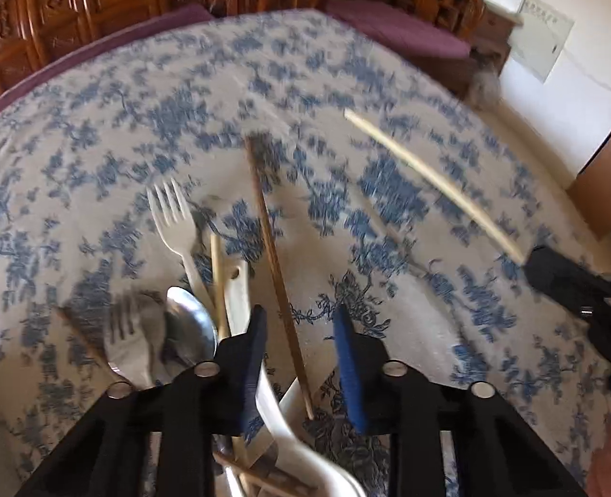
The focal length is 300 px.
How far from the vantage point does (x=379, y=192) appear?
8.45 inches

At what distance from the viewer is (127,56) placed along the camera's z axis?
1.041 feet

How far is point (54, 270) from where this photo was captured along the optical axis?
0.155 meters

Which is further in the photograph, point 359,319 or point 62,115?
point 62,115

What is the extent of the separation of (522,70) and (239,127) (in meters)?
1.676

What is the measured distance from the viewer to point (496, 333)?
6.55 inches

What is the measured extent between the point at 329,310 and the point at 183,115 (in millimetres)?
220

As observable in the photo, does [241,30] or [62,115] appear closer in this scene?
[62,115]

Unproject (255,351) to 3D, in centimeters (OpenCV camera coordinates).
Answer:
(-1.6, 3.4, 9.1)

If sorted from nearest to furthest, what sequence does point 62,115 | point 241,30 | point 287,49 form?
point 62,115
point 287,49
point 241,30

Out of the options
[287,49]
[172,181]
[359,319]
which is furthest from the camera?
[287,49]

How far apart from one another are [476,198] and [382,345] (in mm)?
198

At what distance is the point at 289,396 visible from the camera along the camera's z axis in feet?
0.459

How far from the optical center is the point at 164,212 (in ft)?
0.616

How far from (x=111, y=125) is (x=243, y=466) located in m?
0.307

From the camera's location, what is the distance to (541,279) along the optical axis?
10.4 centimetres

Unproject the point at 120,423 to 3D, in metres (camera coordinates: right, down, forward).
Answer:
(-0.044, 0.043, 0.051)

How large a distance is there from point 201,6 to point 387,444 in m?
1.177

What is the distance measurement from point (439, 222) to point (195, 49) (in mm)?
381

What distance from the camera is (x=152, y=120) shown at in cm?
23.8

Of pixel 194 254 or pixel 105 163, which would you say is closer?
pixel 194 254

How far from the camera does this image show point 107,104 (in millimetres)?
252

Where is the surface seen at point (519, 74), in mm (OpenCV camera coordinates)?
(1158, -920, 1064)
